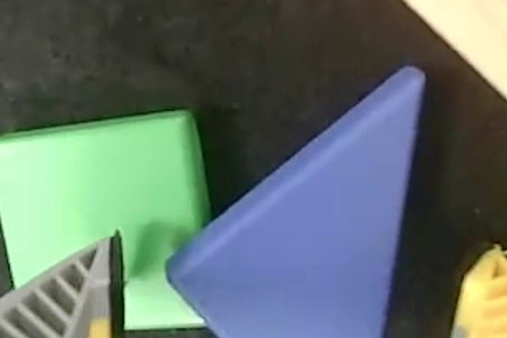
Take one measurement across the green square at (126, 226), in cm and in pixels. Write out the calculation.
True size ≈ 3.5 cm
Edge pixels: (5, 244), (207, 215)
Size in the image = √((207 - 5)² + (244 - 215)²) = 204 px
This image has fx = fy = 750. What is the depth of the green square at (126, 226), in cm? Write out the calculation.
Distance from the camera = focal length · true size / size in the image = 750 · 3.5 / 204 = 12.9 cm
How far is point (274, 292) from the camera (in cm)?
11.1
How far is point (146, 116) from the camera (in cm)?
12.1
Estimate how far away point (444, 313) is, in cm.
11.6
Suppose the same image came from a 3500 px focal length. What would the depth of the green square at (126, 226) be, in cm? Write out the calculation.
Distance from the camera = focal length · true size / size in the image = 3500 · 3.5 / 204 = 60.0 cm
